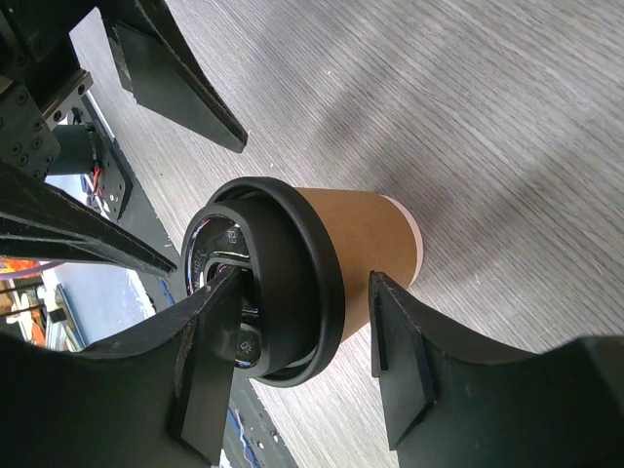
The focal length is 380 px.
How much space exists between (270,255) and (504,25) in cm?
14.0

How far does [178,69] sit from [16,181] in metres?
0.089

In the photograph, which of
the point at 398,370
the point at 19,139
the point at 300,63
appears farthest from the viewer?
the point at 300,63

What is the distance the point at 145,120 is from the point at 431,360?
16.17 inches

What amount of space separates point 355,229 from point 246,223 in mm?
46

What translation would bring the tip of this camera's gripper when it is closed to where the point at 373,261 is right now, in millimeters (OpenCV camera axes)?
(28, -6, 8)

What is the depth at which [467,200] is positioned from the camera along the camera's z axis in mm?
185

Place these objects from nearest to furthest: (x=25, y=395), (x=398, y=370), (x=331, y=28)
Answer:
(x=25, y=395), (x=398, y=370), (x=331, y=28)

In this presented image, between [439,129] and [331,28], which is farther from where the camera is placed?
[331,28]

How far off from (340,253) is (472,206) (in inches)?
3.28

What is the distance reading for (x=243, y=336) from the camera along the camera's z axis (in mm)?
138

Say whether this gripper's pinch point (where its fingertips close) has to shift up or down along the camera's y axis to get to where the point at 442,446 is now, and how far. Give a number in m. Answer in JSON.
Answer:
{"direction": "down", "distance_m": 0.021}

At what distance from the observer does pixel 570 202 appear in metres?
0.156

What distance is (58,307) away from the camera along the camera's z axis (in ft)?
2.482

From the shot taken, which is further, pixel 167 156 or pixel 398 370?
pixel 167 156

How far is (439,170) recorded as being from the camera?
0.192 m

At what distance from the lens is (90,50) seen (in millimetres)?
473

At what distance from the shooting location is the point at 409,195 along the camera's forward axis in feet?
0.673

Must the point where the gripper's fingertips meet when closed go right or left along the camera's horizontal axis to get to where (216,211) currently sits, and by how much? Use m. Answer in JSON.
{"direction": "left", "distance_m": 0.034}

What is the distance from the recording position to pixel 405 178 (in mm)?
206

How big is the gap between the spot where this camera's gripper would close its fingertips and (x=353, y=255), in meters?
0.021

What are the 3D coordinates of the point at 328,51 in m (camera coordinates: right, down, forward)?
(0.009, -0.109, 0.227)

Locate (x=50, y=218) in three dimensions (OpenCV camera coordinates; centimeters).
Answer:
(-9.6, -0.5, 13.8)

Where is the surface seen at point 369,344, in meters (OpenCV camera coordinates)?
(0.035, 0.070, 0.242)

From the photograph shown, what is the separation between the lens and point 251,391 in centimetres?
34.6

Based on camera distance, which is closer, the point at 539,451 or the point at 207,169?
the point at 539,451

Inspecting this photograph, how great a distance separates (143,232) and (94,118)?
0.572ft
